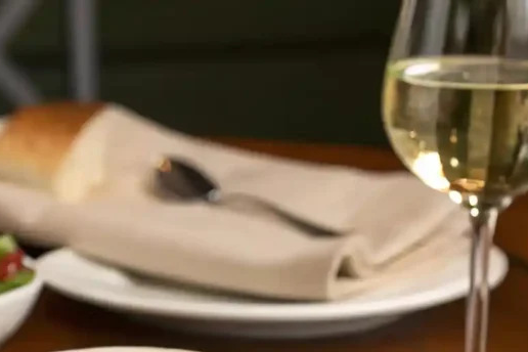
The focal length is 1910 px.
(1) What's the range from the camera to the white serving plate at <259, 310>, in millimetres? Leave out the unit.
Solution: 875
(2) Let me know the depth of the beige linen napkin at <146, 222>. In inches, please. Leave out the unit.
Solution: 38.4
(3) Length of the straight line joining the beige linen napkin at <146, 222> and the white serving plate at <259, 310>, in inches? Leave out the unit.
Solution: 4.8
